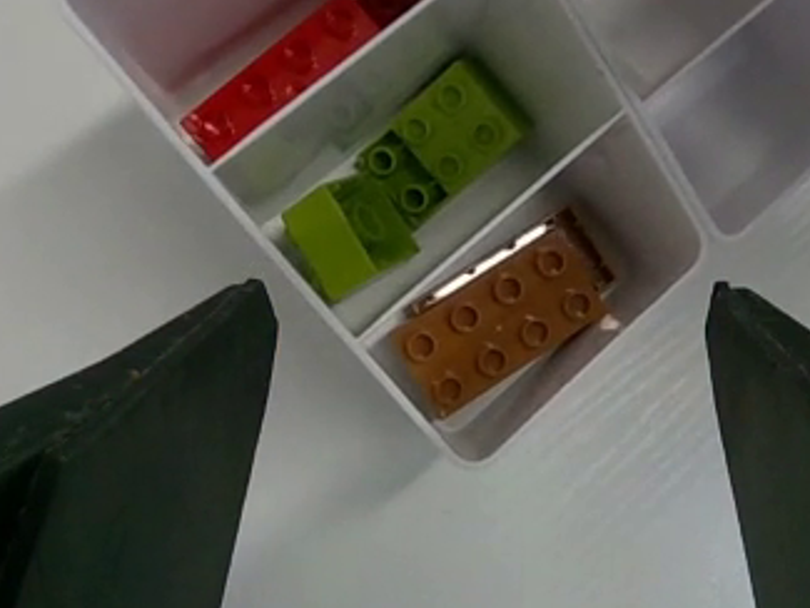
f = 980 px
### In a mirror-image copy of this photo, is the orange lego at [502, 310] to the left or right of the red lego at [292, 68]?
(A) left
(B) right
(A) left

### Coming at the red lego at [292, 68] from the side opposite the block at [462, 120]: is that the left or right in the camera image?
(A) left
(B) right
(A) left

